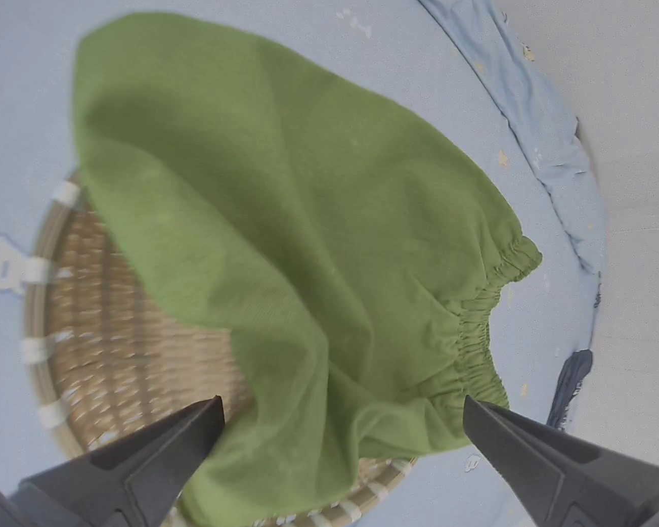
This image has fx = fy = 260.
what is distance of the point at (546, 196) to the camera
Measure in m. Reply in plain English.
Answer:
The point at (546, 196) appears at a camera distance of 0.515 m.
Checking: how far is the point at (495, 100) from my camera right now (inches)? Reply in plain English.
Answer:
The point at (495, 100) lies at roughly 16.0 in from the camera.
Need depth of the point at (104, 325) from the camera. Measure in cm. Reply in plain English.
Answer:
The point at (104, 325) lies at roughly 10.4 cm from the camera.
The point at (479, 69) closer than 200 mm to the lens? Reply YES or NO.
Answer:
NO
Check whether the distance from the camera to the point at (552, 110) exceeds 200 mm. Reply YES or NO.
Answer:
YES
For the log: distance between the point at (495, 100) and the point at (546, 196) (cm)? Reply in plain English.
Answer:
The point at (495, 100) and the point at (546, 196) sit about 28.3 cm from each other.
